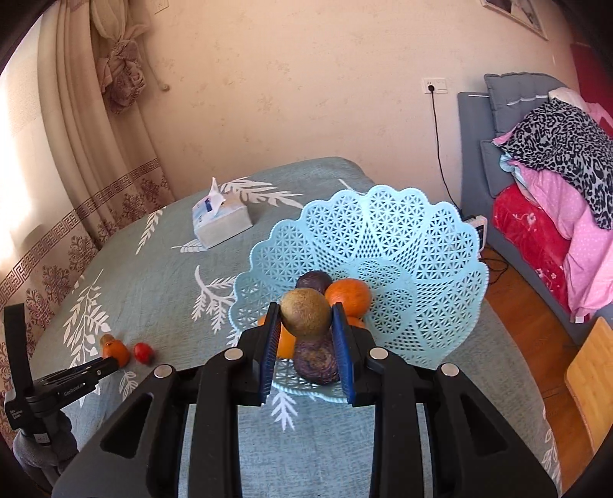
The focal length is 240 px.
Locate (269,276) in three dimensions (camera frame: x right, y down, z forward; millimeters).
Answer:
(-35, 25, 243)

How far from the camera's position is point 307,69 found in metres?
0.87

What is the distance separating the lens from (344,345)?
0.08m

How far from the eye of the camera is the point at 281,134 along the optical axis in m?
1.04

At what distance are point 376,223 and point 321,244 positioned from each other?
0.07m

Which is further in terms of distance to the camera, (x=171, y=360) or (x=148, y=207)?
(x=148, y=207)

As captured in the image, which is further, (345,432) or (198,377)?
(345,432)

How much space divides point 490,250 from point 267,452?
4.968 ft

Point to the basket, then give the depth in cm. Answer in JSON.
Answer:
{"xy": [402, 237], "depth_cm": 23.2}

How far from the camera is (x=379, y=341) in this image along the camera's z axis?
0.584 ft

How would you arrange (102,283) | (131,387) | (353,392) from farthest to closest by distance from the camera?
(102,283)
(131,387)
(353,392)

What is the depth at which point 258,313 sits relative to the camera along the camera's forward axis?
0.677ft

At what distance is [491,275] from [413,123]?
3.025 feet

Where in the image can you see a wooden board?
[592,382]

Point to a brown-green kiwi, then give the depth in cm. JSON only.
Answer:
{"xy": [305, 313], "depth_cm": 11.0}

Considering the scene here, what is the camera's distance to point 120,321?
281mm

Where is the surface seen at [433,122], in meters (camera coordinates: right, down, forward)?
(0.726, -0.723, 1.032)

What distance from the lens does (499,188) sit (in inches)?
36.90

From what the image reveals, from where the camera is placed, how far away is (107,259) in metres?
0.47

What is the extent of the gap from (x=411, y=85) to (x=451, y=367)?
1353mm
